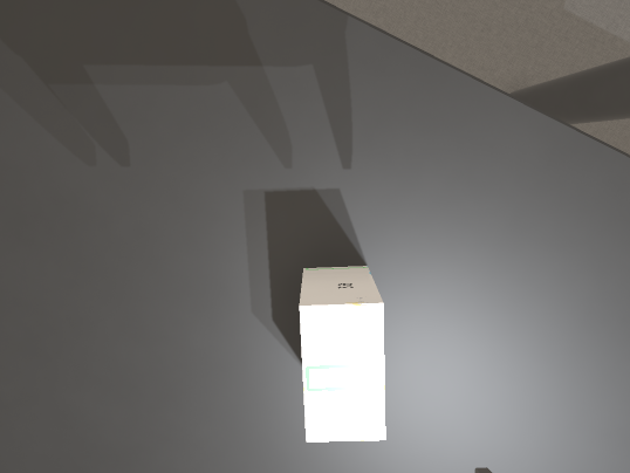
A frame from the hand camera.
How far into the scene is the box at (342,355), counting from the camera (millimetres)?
237 millimetres
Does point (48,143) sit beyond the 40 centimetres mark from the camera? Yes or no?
no
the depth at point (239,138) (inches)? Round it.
12 inches
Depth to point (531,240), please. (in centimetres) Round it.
30 centimetres
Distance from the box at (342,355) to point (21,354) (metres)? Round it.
0.23 metres
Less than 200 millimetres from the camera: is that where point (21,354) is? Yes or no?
no
